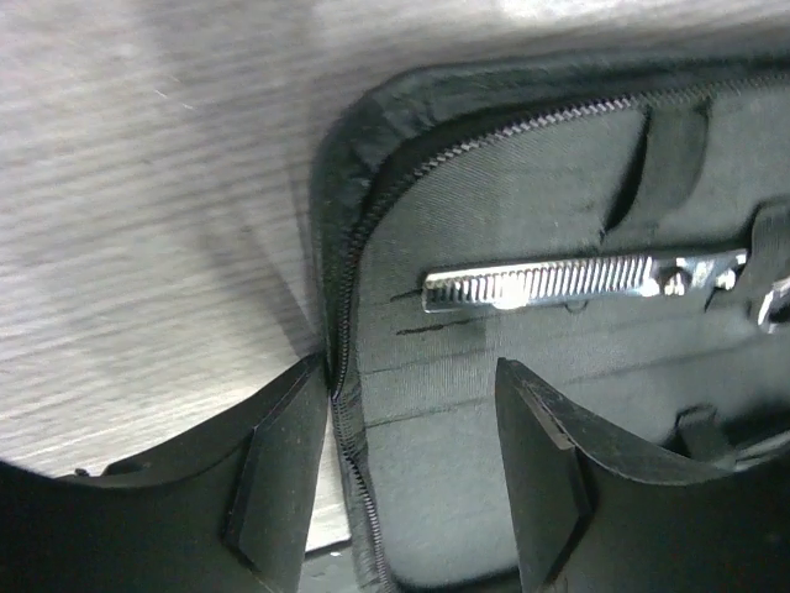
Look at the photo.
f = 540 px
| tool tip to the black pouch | 3 inches |
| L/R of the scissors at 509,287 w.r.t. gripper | right |
